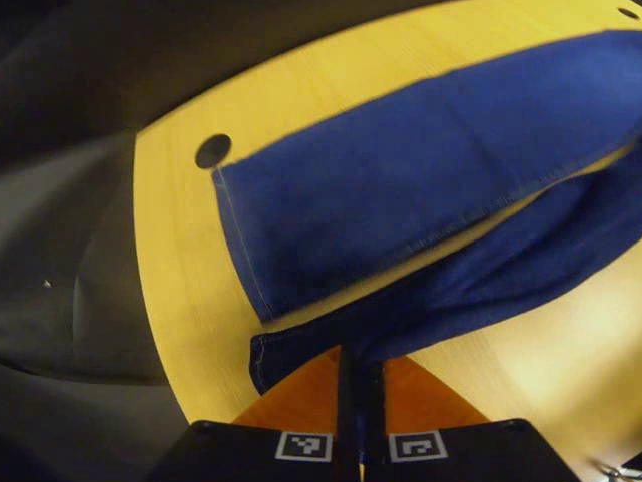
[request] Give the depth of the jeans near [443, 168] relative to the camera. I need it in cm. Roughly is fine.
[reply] Approximately 27 cm.
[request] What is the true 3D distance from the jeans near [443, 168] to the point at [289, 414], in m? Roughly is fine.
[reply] Approximately 0.26 m.
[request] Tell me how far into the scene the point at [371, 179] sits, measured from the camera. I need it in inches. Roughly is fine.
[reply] Approximately 11 in.
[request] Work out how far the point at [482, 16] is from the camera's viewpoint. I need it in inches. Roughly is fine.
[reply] Approximately 13 in.
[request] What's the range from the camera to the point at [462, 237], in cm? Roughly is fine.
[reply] Approximately 25 cm.
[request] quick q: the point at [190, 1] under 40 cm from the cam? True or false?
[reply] True.
